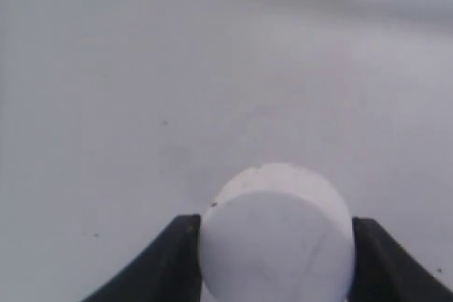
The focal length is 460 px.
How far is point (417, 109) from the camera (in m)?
0.130
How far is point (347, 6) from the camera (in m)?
0.129
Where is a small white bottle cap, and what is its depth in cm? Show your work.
Pixel: (276, 260)
Endpoints: (199, 248), (354, 248)
Size in the image = 354 - 199 = 155 px
Physical size ≈ 3.6 cm
Depth = focal length × physical size / size in the image = 460 × 3.6 / 155 = 10.7 cm
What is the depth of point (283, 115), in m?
0.136
